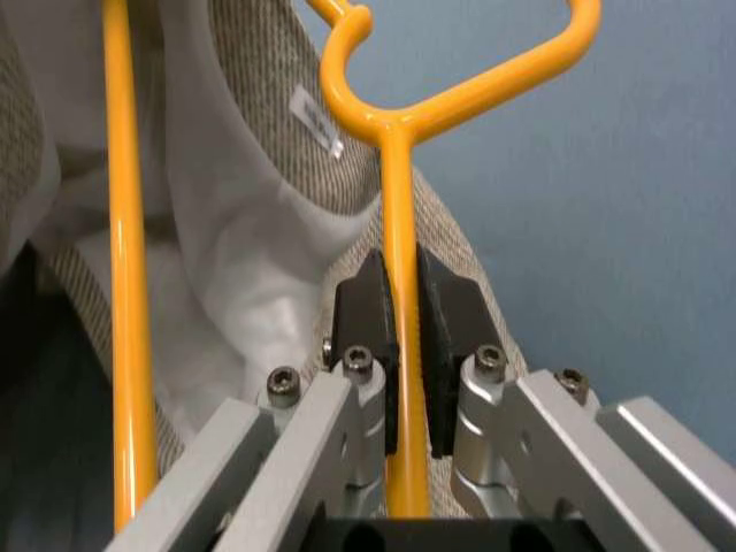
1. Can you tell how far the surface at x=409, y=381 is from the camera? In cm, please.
Maybe 11.1 cm.
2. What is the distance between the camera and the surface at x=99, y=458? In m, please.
Approximately 0.261 m.
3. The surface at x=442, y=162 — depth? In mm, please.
Its depth is about 466 mm.
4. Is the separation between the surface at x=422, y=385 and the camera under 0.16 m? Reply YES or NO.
YES
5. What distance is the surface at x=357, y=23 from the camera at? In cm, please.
Maybe 15.7 cm.
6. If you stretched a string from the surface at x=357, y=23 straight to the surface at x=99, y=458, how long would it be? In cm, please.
About 27.5 cm, straight-line.
